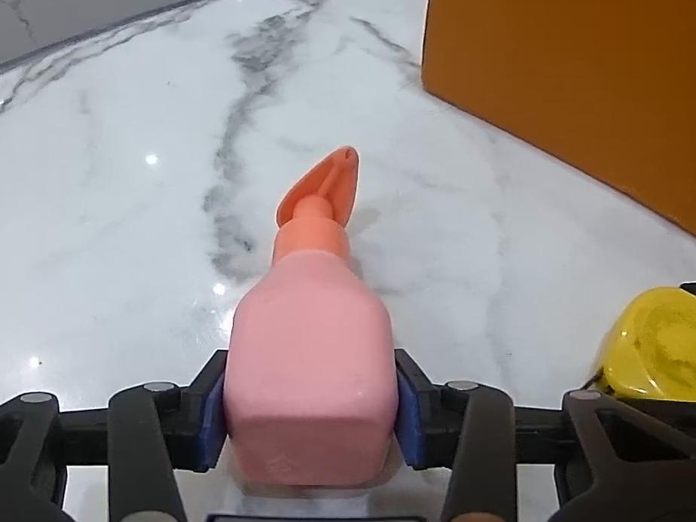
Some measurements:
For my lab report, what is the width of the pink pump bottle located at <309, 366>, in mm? 36 mm
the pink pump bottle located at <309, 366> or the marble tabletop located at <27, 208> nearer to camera the pink pump bottle
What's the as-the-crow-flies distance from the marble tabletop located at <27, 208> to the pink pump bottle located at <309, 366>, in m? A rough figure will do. 0.18 m
